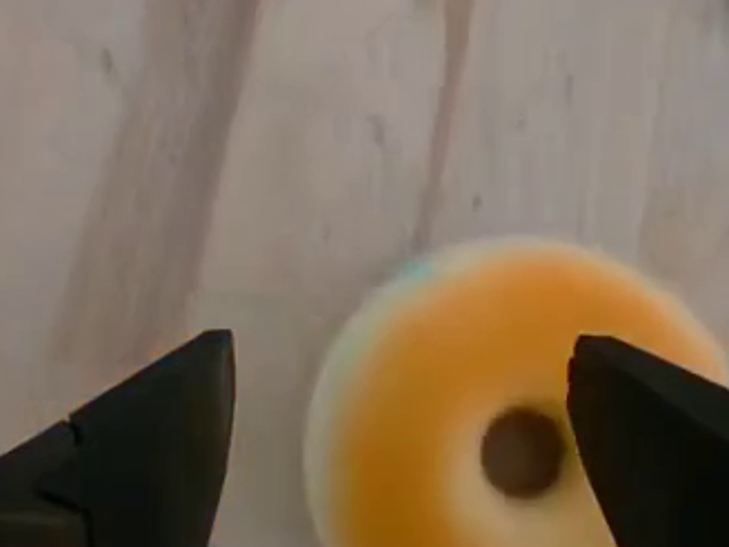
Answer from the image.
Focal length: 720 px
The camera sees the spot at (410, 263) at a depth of 0.157 m.
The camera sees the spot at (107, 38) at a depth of 0.154 m.
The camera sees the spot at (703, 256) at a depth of 0.163 m.
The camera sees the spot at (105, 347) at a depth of 0.149 m.
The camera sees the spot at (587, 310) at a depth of 0.142 m.
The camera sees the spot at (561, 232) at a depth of 0.161 m.
